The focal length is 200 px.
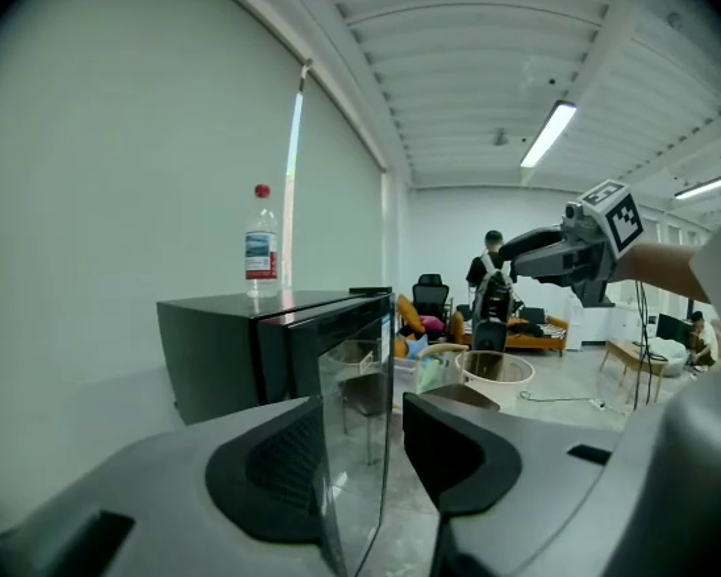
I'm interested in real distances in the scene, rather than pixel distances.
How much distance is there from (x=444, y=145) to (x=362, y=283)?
2210mm

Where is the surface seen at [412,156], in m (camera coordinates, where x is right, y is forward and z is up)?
(0.770, 2.626, 1.965)

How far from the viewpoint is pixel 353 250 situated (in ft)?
5.828

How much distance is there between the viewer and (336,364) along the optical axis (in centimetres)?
23.0

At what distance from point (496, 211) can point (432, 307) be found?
196.8 cm

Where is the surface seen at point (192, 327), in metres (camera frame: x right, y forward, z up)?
(-0.236, 0.227, -0.053)

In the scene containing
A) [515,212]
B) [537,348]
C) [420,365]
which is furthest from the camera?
[515,212]

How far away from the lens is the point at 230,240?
713mm

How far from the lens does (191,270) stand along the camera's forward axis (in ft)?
1.865

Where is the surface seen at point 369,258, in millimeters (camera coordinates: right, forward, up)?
(93, 2149, 322)

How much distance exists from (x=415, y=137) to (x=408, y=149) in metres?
0.278

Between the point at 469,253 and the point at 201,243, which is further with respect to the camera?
the point at 469,253

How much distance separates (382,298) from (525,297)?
3424 mm

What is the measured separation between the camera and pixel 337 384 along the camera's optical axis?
0.769 feet

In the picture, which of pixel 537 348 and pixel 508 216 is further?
pixel 508 216

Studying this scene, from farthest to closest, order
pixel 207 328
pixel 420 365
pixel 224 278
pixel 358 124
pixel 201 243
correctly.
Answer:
pixel 358 124
pixel 420 365
pixel 224 278
pixel 201 243
pixel 207 328

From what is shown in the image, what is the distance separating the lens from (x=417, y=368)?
1047mm

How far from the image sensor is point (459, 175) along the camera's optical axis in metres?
2.897

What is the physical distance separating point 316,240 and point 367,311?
41.28 inches

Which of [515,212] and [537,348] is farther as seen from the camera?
[515,212]

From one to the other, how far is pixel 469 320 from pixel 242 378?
338.6cm

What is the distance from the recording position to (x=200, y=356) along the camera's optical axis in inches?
8.68

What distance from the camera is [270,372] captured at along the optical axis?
0.539 ft
